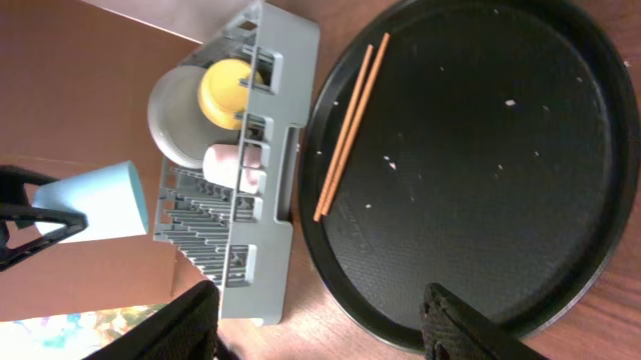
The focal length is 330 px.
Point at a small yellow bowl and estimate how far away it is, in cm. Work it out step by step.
Pixel: (223, 95)
Edge pixels: (220, 126), (226, 59)
Apparent size = √((226 − 220)² + (126 − 59)²) = 67 px
True size ≈ 10.8 cm
Depth = focal length × true size ÷ apparent size = 330 × 10.8 ÷ 67 = 53.2 cm
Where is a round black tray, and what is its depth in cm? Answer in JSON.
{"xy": [482, 208], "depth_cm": 28.1}
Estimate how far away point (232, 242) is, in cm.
46.3
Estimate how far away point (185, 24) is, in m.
0.839
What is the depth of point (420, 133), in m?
0.340
